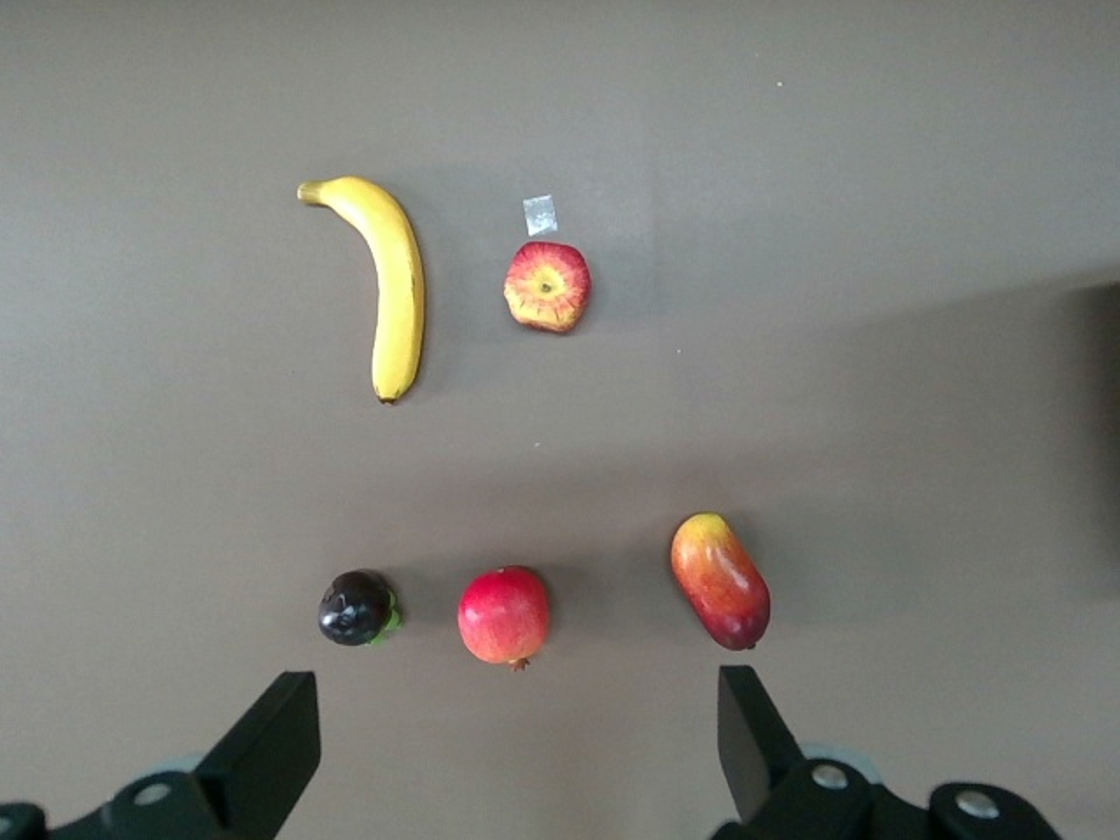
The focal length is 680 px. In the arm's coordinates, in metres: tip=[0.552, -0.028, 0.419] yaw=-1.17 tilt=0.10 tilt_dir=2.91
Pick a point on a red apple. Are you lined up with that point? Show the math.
Red apple: pixel (550, 279)
Where the gripper would land: (582, 416)
Error right in the image: about -0.021 m
Error up in the image: about 0.114 m
Image right, in the arm's axes = (cos(yaw), sin(yaw)) = (cos(-1.17), sin(-1.17)) = (0.390, -0.921)
Image up, in the arm's axes = (-sin(yaw), cos(yaw)) = (0.921, 0.390)
Move = error right * image right + error up * image up = -0.021 * (0.390, -0.921) + 0.114 * (0.921, 0.390) = (0.097, 0.064) m
Goal = tip + move = (0.552, -0.028) + (0.097, 0.064) = (0.649, 0.036) m
Distance to move = sqrt(0.097^2 + 0.064^2) = 0.116 m
Lined up (within 0.02 m)? 0.116 >= 0.02, so no
